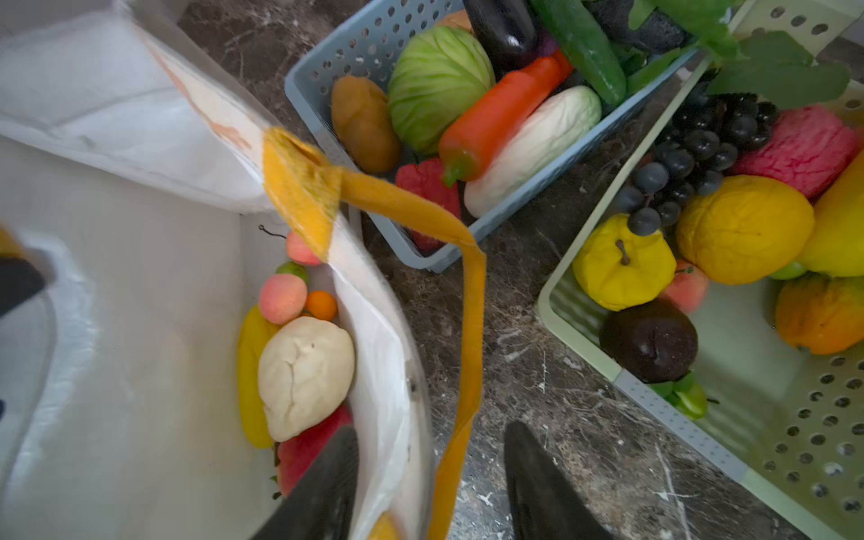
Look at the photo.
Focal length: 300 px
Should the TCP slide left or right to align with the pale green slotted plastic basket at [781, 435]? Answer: right
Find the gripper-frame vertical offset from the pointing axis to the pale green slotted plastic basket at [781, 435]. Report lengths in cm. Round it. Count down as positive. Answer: 12
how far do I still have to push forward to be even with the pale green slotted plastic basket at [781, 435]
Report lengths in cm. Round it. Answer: 8
